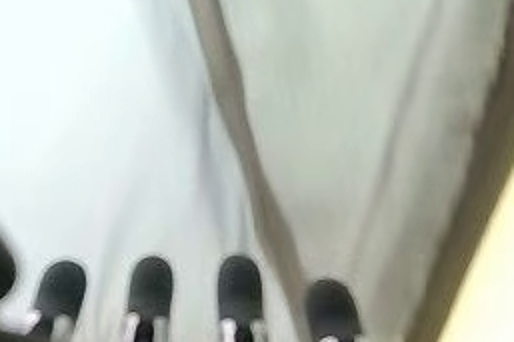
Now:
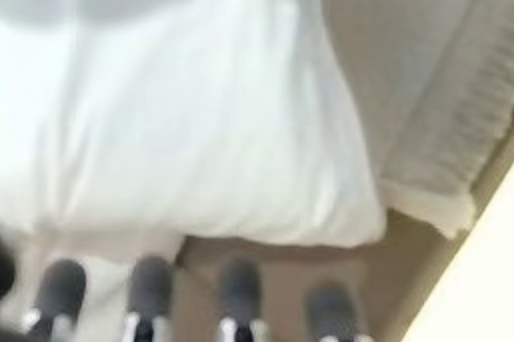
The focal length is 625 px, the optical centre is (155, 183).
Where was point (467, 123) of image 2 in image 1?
[396, 299]
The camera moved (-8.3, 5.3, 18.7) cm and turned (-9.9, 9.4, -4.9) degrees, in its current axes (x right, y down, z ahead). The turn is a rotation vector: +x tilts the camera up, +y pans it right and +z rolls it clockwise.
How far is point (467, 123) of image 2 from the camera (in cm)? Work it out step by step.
In image 1: (396, 299)
Lens distortion: too large to triangulate
Depth by eye ≈ 39.3 cm
